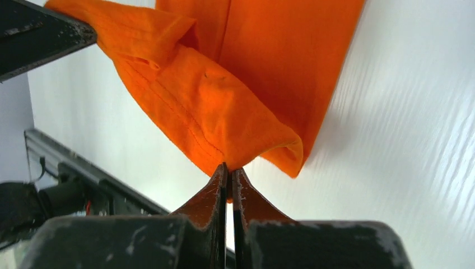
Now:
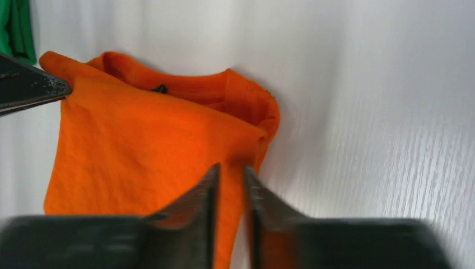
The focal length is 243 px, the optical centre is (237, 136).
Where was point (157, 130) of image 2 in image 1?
out of view
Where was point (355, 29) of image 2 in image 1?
out of view
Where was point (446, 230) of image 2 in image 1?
out of view
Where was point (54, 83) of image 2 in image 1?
moved
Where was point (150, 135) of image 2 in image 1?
out of view
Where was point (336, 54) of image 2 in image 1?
out of view
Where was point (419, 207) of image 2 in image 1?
out of view
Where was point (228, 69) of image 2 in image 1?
out of view
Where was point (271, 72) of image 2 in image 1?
out of view
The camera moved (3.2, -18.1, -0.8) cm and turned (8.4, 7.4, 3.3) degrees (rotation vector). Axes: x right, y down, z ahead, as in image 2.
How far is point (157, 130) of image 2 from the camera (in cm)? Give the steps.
Same point in image 1: out of view, so can't triangulate
Depth by eye ≈ 19.7 cm
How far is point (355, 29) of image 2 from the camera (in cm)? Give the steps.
Same point in image 1: out of view, so can't triangulate
Depth by eye ≈ 15.4 cm
